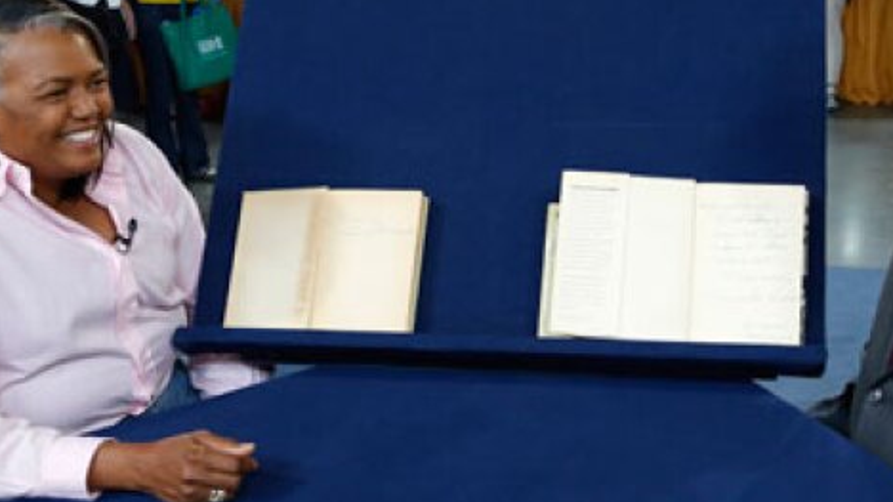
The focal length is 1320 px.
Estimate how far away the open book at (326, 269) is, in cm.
201.8
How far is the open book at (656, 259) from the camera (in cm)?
190.2
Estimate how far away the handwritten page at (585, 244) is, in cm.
192.1
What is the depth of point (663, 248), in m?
1.906
